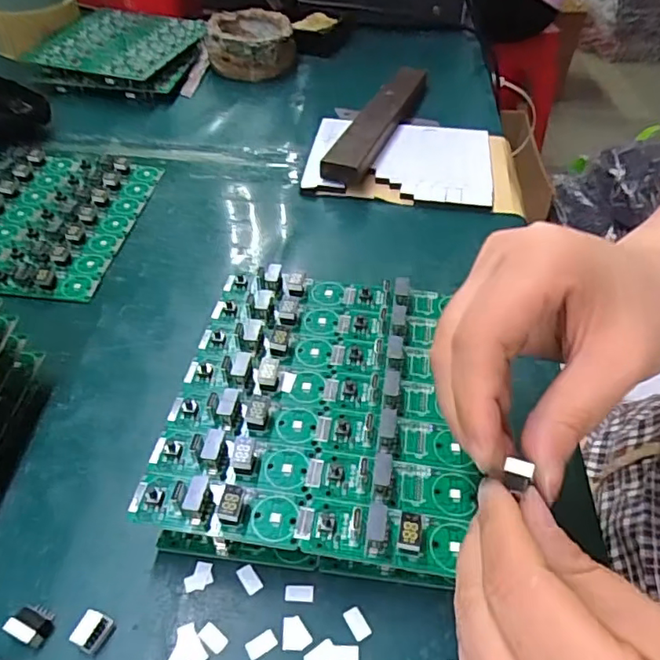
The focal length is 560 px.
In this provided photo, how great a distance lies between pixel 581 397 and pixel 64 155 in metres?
0.42

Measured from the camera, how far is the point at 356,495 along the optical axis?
22.4 cm

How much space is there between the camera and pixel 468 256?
14.44 inches

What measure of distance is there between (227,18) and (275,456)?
1.614 ft

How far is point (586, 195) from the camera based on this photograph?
1.16 metres

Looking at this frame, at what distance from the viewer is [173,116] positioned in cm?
49.5

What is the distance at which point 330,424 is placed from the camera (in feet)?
0.81

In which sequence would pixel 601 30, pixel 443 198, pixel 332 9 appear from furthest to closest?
pixel 601 30 → pixel 332 9 → pixel 443 198

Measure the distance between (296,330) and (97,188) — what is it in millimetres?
212

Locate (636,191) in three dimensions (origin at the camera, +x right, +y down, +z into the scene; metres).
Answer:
(0.591, -0.268, 1.075)

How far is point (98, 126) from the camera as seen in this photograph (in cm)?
47.9

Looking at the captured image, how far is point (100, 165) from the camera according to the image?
41.7cm

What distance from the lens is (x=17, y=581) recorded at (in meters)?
0.23

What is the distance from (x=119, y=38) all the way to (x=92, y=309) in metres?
0.34

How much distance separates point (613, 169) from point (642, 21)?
1734mm

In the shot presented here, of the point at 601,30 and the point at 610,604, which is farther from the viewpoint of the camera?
the point at 601,30

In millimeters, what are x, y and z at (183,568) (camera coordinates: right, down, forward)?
(-61, 99, 231)

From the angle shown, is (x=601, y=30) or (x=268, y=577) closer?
(x=268, y=577)

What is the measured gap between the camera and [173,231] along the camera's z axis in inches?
15.14

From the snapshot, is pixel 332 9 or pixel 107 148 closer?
pixel 107 148

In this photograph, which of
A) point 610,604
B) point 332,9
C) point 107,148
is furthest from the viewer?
point 332,9

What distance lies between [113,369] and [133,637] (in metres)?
0.14

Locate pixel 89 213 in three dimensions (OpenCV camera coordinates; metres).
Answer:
(-0.165, -0.080, 0.384)
